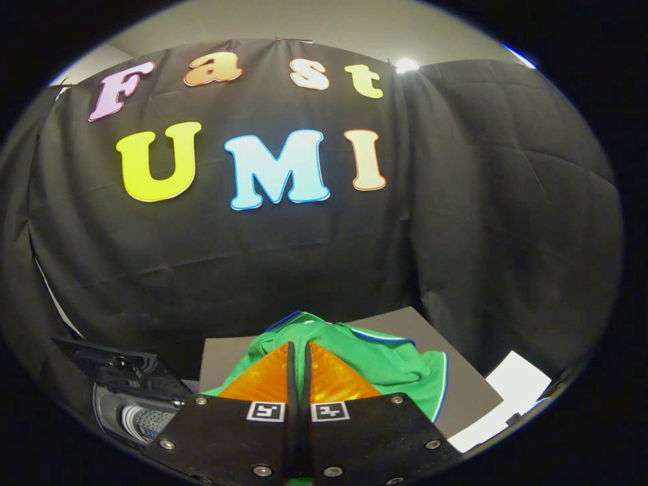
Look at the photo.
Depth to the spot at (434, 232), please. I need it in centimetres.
85.0 centimetres

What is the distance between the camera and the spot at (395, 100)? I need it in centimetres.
80.9 centimetres

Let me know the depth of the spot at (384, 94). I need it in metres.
0.783 metres

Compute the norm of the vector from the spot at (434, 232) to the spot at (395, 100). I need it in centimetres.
73.8 centimetres

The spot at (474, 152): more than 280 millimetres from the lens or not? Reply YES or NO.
YES

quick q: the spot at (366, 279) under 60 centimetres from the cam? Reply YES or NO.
NO

